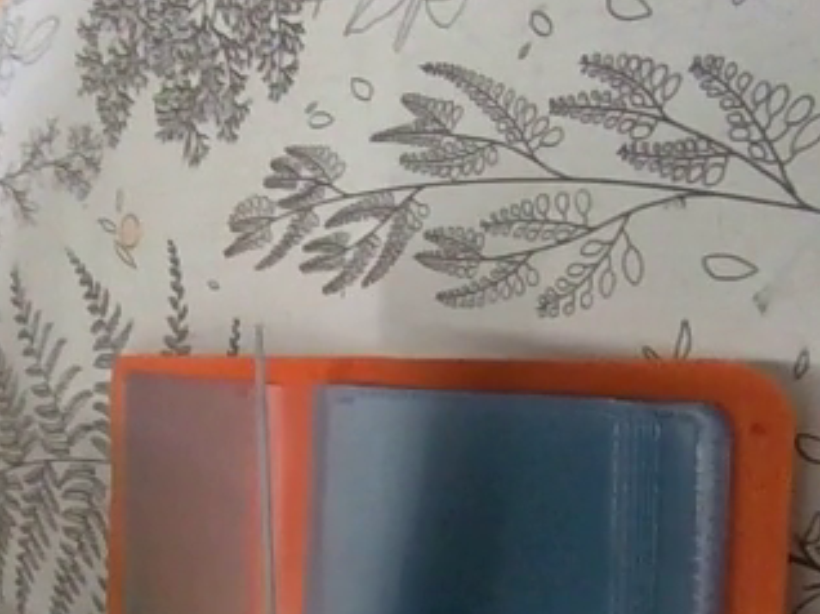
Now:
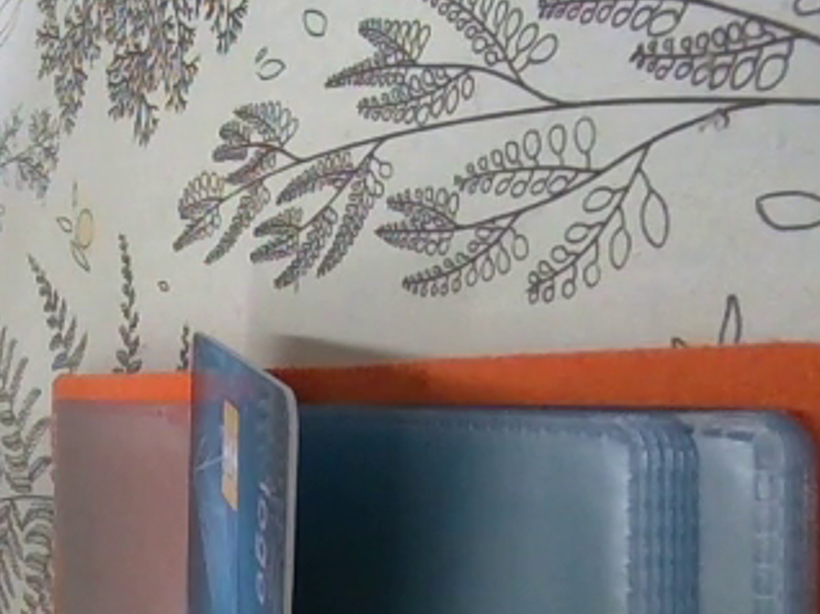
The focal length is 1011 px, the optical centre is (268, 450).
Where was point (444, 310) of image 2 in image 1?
[471, 319]
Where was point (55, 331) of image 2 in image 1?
[97, 317]
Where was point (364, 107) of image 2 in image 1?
[405, 160]
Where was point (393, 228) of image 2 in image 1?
[428, 255]
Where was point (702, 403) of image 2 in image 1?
[662, 397]
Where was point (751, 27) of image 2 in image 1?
[701, 143]
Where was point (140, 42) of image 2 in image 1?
[190, 80]
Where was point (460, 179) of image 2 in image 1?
[485, 223]
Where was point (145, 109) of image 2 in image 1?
[195, 137]
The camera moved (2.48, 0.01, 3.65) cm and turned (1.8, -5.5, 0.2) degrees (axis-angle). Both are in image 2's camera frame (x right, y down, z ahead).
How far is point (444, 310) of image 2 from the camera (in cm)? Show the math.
Match in image 1: (471, 319)
Lens distortion: small
Corrected for the turn = (471, 319) rotated by (-1.8, 5.5, -0.2) degrees = (573, 348)
Parallax in x = 573 - 444 = 129 px
Pixels from centre = 573 - 268 = 305 px
Depth = (focal length * move right - pixels from centre * move ahead) / parallax = (1011 * 2.48 - 305 * 3.65) / 129 = (2507.28 - 1113.25) / 129 = 1394.03 / 129 = 10.8 cm
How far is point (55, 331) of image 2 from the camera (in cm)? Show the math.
Match in image 1: (97, 317)
Lens distortion: small
Corrected for the turn = (97, 317) rotated by (-1.8, 5.5, -0.2) degrees = (196, 351)
Parallax in x = 196 - 55 = 141 px
Pixels from centre = 196 - 268 = -72 px
Depth = (focal length * move right - pixels from centre * move ahead) / parallax = (1011 * 2.48 - (-72) * 3.65) / 141 = (2507.28 - (-262.8)) / 141 = 2770.08 / 141 = 19.6 cm
